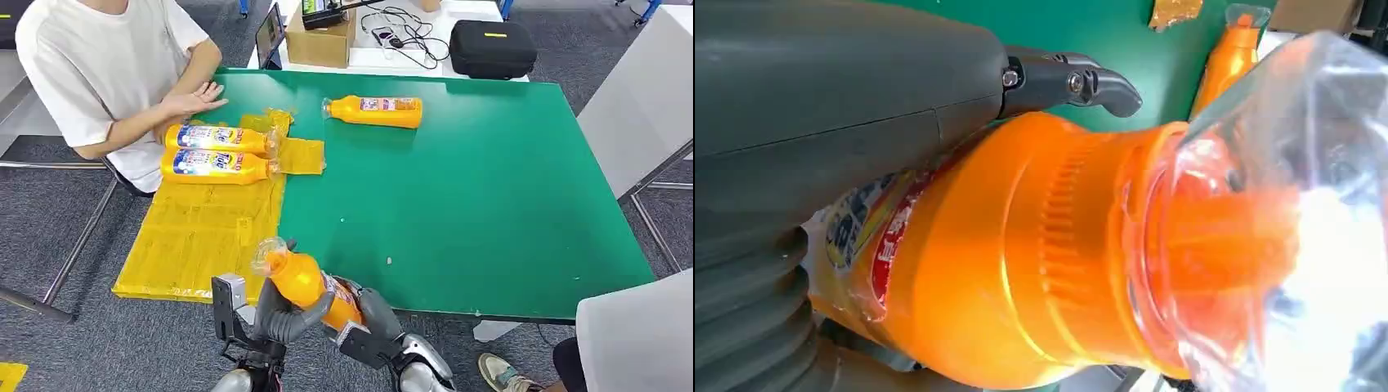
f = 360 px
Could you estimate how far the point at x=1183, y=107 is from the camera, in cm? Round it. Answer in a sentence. The point at x=1183, y=107 has a depth from the camera of 59cm.
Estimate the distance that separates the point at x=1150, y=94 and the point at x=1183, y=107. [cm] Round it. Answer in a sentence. The distance of the point at x=1150, y=94 from the point at x=1183, y=107 is about 14cm.
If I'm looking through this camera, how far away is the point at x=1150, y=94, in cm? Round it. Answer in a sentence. The distance between the lens and the point at x=1150, y=94 is 49cm.
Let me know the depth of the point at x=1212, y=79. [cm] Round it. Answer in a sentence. Seen from the camera, the point at x=1212, y=79 lies at a depth of 55cm.
